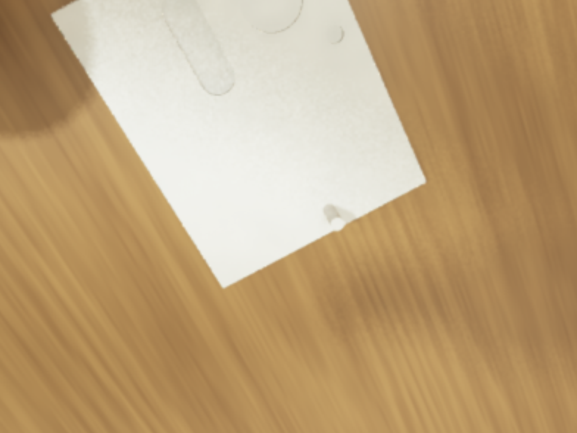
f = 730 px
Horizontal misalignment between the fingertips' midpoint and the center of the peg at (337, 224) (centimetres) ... 6.7
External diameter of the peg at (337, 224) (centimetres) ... 0.7
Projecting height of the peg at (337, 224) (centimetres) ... 2.2
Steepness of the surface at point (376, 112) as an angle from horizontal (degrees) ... 0
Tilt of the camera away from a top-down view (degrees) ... 23
